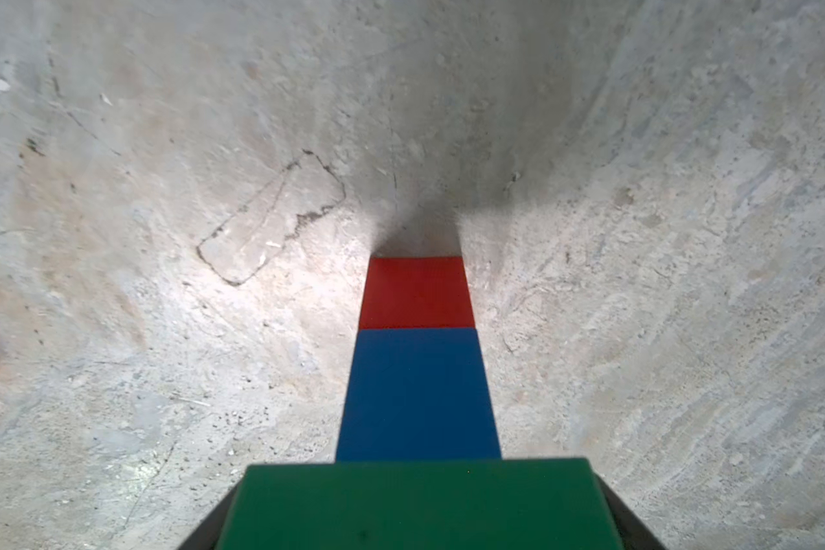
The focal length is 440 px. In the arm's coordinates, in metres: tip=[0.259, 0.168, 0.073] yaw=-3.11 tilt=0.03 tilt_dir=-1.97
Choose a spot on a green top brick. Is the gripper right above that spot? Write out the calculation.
Green top brick: pixel (418, 526)
Where the gripper would land: (415, 312)
Gap right in the picture ≈ 0.000 m
Gap up in the picture ≈ 0.021 m (measured in the arm's xy plane; from this camera angle, the point appears below the landing spot)
Picture right, in the arm's axes = (cos(yaw), sin(yaw)) = (cos(-3.11), sin(-3.11)) = (-1.000, -0.032)
Picture up, in the arm's axes = (-sin(yaw), cos(yaw)) = (0.032, -1.000)
Move = gap right · picture right + gap up · picture up = 0.000 · (-1.000, -0.032) + 0.021 · (0.032, -1.000) = (0.001, -0.021) m
Goal = tip + move = (0.259, 0.168) + (0.001, -0.021) = (0.260, 0.147) m
Length of the move = √(0.001² + (-0.021)²) = 0.021 m
Lined up (within 0.02 m)? 0.021 ≥ 0.02, so no
